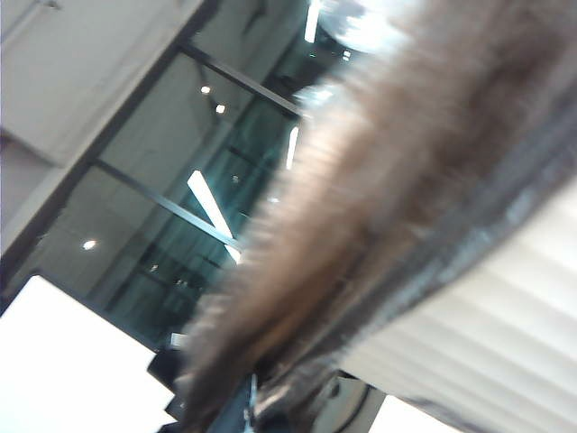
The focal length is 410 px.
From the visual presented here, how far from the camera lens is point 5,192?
8.831 feet

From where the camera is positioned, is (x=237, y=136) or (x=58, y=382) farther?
(x=237, y=136)

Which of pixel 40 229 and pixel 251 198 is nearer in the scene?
pixel 40 229

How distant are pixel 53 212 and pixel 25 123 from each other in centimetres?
74.2

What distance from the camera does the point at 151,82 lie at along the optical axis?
303.1 cm

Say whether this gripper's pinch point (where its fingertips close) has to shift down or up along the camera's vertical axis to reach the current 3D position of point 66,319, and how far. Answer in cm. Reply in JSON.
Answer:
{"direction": "down", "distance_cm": 21.8}

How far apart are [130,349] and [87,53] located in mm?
2093

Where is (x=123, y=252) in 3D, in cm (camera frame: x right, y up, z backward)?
(-142.3, -30.9, -344.8)

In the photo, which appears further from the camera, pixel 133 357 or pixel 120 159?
pixel 120 159

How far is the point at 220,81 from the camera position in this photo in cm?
351.6

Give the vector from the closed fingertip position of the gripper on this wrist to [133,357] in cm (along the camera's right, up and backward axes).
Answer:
(-37.1, -30.1, -88.3)

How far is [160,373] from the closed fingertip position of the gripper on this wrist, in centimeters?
28.8

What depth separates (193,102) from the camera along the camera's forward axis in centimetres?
348.2

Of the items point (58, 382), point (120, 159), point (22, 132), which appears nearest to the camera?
point (58, 382)

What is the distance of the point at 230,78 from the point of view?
10.758 feet

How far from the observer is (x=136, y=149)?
124.61 inches

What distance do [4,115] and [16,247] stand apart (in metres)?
0.95

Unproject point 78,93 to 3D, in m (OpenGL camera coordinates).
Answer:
(-1.307, 0.741, -2.508)

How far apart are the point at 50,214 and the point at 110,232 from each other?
578 millimetres

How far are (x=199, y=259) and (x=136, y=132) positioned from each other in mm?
1096

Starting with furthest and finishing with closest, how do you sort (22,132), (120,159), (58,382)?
(120,159) → (22,132) → (58,382)

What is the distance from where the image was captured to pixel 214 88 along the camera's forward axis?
11.627 feet

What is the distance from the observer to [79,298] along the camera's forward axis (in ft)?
3.37

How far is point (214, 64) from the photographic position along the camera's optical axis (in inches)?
127.79

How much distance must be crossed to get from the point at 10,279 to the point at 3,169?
0.74 meters

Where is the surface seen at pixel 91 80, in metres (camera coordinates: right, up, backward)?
(-1.249, 0.830, -2.546)
